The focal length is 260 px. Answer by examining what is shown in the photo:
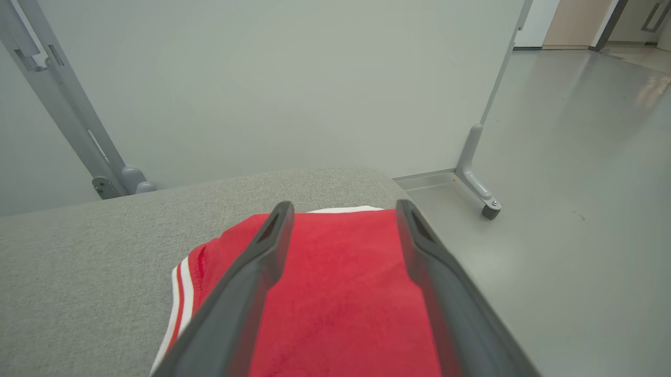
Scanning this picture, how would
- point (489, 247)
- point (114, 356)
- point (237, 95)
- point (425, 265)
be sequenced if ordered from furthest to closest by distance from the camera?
point (489, 247), point (237, 95), point (114, 356), point (425, 265)

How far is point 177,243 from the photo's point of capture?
0.878 ft

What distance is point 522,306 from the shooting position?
0.679 m

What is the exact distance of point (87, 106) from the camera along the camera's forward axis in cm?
46.0

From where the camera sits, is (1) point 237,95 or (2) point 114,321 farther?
(1) point 237,95

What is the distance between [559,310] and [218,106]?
980 millimetres

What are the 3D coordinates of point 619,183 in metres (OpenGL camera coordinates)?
(1.184, 0.017, -1.012)

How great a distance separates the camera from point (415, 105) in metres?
0.703

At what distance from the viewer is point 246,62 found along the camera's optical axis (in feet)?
1.626

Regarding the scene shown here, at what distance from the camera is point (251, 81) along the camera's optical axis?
523mm

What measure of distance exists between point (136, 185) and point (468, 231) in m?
1.008

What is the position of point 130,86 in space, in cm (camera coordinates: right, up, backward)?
(-37.6, 18.5, -46.2)

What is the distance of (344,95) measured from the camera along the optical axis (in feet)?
1.997

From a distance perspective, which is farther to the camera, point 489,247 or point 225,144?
point 489,247

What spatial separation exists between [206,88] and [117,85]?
151mm

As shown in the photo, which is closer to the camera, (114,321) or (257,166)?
(114,321)

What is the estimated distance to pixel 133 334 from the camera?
195 mm

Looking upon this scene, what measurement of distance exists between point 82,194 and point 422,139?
88.8 cm

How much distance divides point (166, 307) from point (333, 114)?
0.522 metres

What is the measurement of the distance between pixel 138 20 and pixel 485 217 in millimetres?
1122

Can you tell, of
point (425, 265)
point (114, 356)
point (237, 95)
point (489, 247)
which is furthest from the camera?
point (489, 247)

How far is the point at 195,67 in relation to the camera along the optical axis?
475mm

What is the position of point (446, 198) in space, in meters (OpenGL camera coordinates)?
(0.461, -0.046, -1.060)
